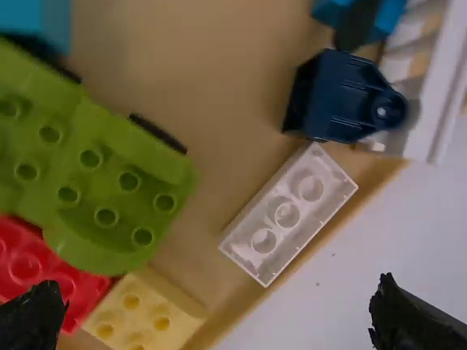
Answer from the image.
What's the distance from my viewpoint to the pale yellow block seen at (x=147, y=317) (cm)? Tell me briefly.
The pale yellow block seen at (x=147, y=317) sits about 13.9 cm away.
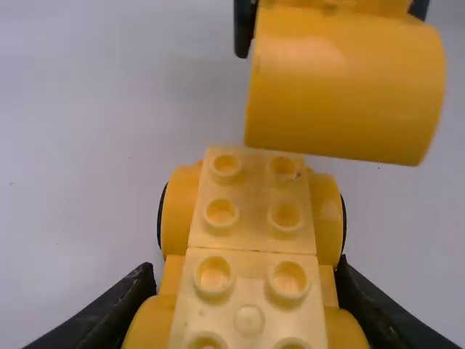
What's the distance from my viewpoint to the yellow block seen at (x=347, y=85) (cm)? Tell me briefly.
The yellow block seen at (x=347, y=85) sits about 5.0 cm away.
